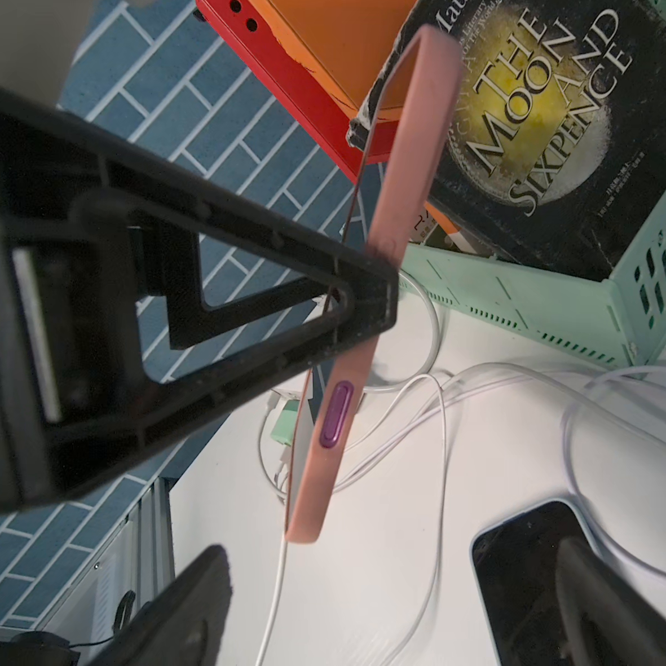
> The black book at (586, 89): offset from the fingertips, in the hand frame, in cm?
Right by 11.7 cm / up by 11.0 cm / forward by 19.4 cm
